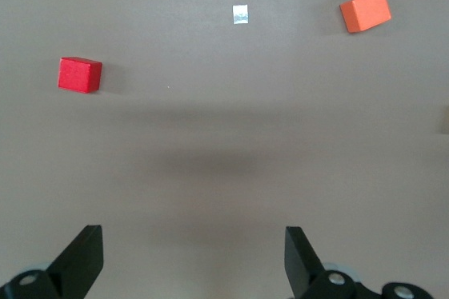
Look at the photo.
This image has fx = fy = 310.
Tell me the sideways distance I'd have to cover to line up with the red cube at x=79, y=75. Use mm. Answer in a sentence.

Lining my fingers up with the red cube at x=79, y=75 takes a sideways move of 204 millimetres to the left.

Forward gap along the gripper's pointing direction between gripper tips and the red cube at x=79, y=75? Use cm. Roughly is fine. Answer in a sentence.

The along-axis distance from the fingertips to the red cube at x=79, y=75 works out to 34 centimetres.

